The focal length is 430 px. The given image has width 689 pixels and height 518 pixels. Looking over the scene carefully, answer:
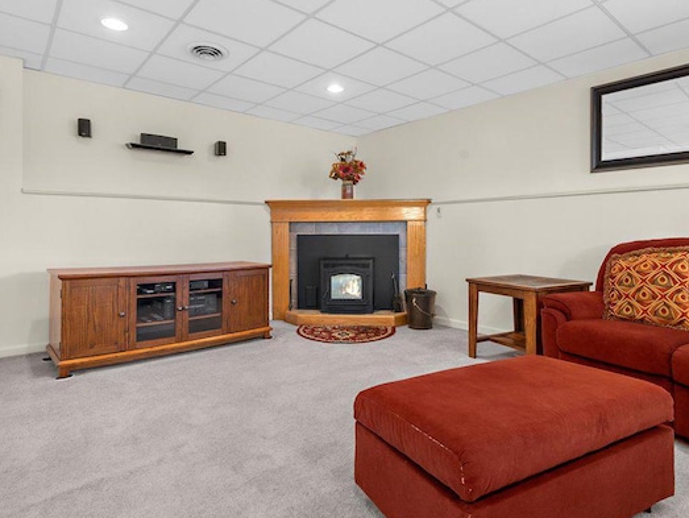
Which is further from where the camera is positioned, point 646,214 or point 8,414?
point 646,214

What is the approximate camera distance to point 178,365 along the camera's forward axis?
3467mm

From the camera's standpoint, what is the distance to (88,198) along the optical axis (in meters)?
4.06

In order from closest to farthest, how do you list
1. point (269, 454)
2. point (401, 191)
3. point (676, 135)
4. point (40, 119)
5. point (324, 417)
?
1. point (269, 454)
2. point (324, 417)
3. point (676, 135)
4. point (40, 119)
5. point (401, 191)

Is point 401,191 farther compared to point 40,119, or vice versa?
point 401,191

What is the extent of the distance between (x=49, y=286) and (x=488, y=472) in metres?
3.98

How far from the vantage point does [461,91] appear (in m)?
4.11

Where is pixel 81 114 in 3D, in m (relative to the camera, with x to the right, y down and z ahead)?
(-2.43, -1.34, 4.02)

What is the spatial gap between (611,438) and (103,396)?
2838 millimetres

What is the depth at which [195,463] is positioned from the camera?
2001mm

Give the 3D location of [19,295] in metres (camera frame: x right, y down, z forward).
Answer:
(-2.75, 0.31, 3.75)

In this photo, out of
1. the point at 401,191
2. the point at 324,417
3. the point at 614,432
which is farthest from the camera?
the point at 401,191

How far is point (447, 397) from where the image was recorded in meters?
1.49

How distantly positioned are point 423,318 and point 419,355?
102 cm

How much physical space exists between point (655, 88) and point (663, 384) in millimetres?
2338

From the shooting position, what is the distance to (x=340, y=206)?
5.04 metres

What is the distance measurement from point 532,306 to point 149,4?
10.7 feet

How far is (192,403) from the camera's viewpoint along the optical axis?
269 centimetres

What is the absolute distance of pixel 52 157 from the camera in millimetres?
3888

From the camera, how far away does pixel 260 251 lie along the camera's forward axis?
5184 millimetres

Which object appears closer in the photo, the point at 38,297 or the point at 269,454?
the point at 269,454

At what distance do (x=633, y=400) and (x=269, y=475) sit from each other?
1467mm

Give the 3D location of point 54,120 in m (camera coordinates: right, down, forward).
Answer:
(-2.58, -1.24, 3.90)
